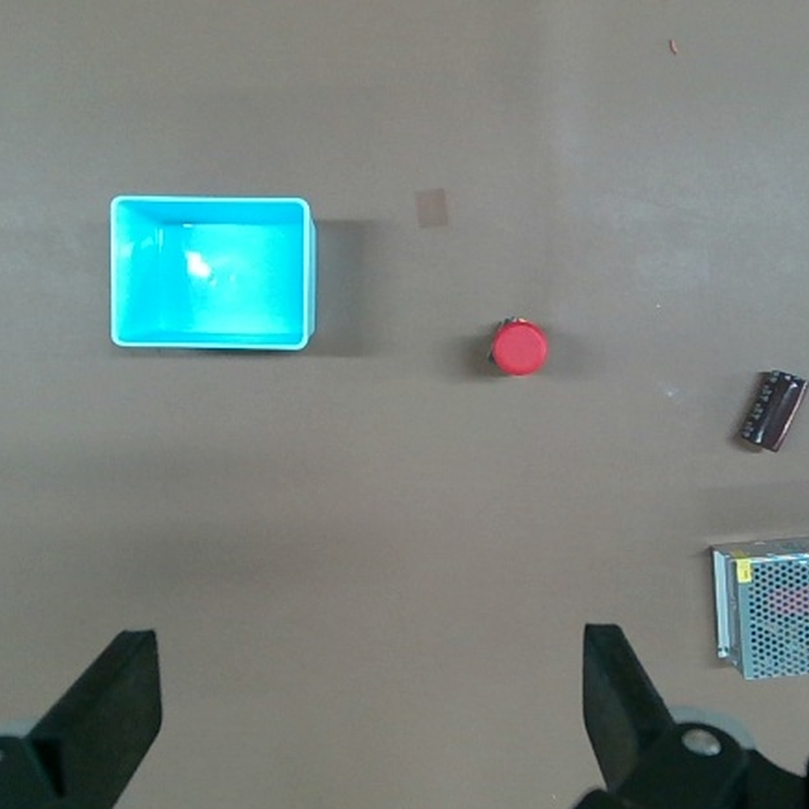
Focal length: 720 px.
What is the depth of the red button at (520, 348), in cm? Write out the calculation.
True size ≈ 3.8 cm
Opposite edges: (493, 348), (547, 348)
Apparent size = 547 - 493 = 54 px
Depth = focal length * true size / apparent size = 720 * 3.8 / 54 = 50.7 cm
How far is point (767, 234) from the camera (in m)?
0.576
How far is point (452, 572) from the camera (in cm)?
60.1
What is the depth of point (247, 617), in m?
0.606
